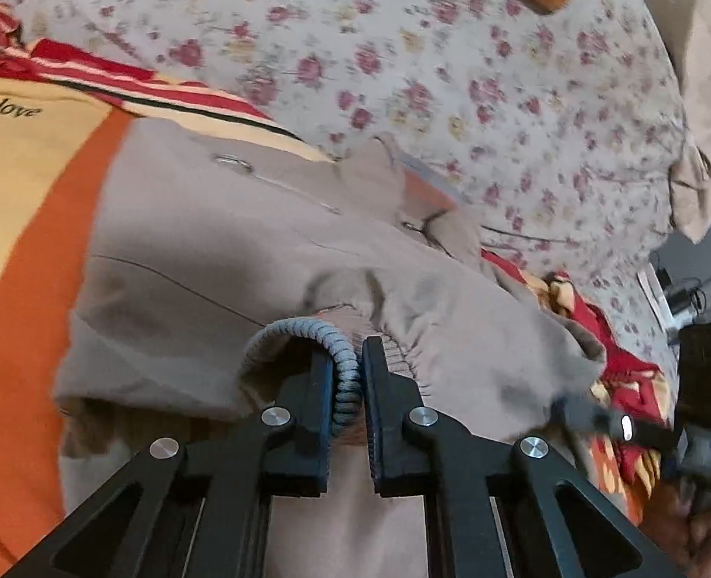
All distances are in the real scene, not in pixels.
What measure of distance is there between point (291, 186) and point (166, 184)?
0.339 ft

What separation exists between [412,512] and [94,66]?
38.2cm

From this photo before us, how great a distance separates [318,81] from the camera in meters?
0.291

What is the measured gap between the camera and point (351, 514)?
137 millimetres

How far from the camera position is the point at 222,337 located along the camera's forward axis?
5.79 inches

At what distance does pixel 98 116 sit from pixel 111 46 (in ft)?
0.278

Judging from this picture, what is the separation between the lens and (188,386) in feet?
0.404

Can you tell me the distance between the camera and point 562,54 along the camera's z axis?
1.150ft

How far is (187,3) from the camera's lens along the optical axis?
21.5cm

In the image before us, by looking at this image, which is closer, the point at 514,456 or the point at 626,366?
the point at 514,456

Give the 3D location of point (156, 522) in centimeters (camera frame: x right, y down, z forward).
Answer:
(-3.6, 4.4, 4.9)

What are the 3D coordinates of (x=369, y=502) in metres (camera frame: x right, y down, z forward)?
(0.007, 0.098, 0.146)

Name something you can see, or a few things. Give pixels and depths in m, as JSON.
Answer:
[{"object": "floral quilt", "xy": [408, 54], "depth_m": 0.305}, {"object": "ribbed knit cuff", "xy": [343, 365], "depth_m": 0.108}]

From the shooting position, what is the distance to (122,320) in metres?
0.123

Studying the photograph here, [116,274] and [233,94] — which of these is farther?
[233,94]

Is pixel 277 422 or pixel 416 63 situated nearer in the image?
pixel 277 422

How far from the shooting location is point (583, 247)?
0.528 meters

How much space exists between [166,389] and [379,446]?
0.083 m
